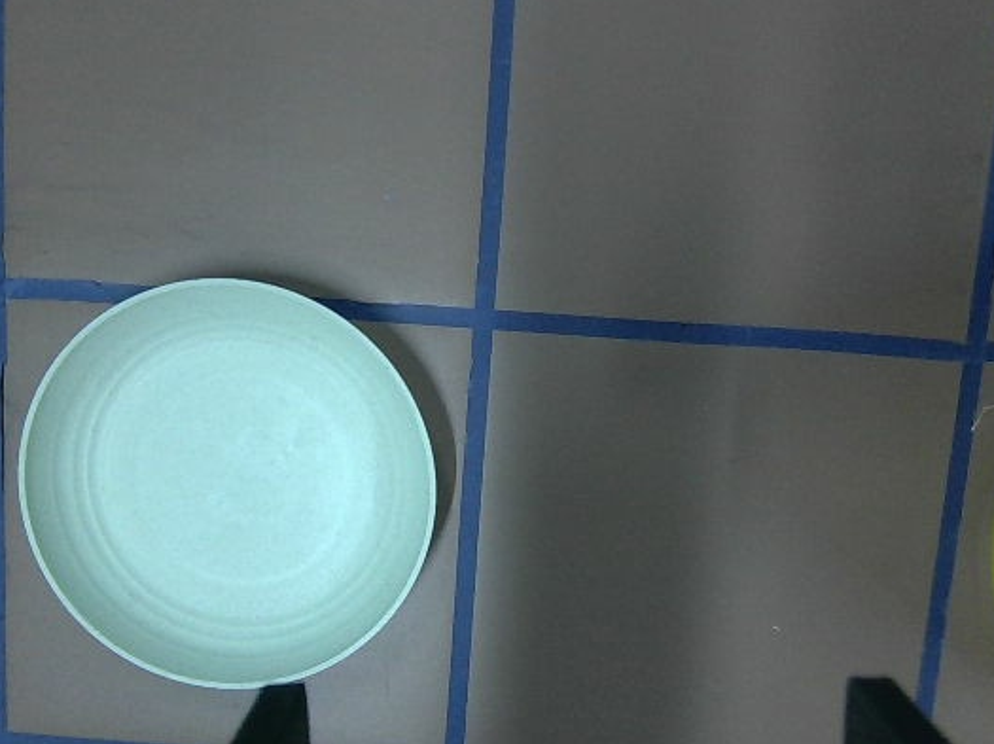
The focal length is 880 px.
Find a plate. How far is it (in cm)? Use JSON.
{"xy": [226, 468], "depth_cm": 44.3}
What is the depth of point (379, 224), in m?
0.430
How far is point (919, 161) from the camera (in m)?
0.423
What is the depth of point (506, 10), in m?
0.417
